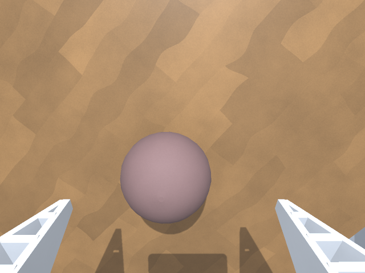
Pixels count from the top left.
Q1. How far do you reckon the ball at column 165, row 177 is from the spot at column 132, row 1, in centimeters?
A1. 13 cm

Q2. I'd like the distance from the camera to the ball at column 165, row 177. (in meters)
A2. 0.14 m

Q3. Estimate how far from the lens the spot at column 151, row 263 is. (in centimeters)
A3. 24 cm

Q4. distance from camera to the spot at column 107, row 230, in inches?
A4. 9 in

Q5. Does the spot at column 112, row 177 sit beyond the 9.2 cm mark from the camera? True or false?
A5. True

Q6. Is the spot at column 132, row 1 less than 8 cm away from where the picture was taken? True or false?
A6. False

